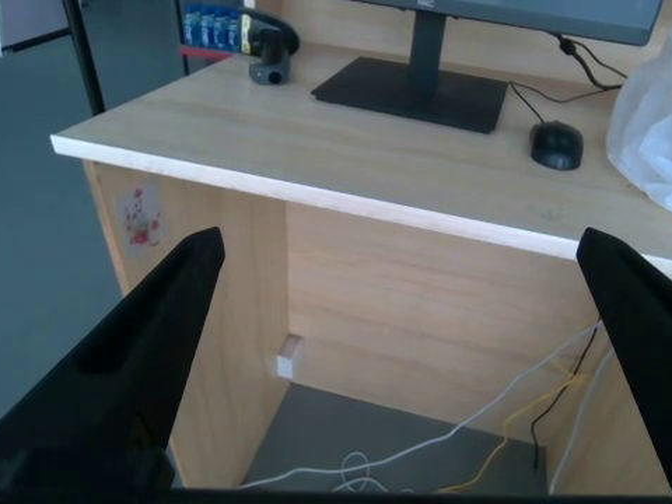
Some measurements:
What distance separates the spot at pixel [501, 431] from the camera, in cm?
113.0 cm
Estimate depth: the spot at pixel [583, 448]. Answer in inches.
36.3 in
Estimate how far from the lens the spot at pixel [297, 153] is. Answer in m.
0.447 m
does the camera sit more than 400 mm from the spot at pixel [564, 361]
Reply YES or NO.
YES
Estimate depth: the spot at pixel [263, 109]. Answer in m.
0.534 m
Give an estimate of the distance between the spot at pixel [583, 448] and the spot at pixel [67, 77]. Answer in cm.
325.5 cm
